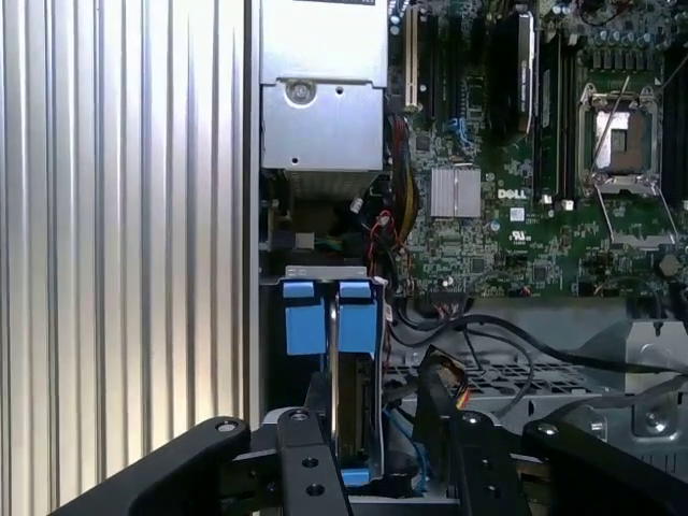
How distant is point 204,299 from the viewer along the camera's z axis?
1.254 ft

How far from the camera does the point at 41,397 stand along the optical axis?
370 mm

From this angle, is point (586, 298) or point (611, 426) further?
point (586, 298)

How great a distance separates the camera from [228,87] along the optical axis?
378 mm

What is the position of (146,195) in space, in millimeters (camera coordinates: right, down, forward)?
(-176, -60, 375)

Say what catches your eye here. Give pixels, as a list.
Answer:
- disk (334, 377)

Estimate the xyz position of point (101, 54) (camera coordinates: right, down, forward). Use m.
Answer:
(-0.211, -0.182, 0.365)

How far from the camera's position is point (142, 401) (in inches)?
14.95

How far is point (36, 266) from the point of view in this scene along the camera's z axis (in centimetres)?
36.6

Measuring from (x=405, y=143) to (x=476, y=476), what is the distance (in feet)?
0.828

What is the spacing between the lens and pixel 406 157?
304 millimetres

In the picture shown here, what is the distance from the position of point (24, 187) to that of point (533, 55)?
0.428 m

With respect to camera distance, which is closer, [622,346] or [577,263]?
[622,346]

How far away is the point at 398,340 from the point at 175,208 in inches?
9.12

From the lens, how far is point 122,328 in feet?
1.233

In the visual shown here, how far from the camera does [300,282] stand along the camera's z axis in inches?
9.05

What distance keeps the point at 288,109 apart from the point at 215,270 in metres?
0.205

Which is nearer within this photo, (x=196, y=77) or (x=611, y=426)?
(x=611, y=426)
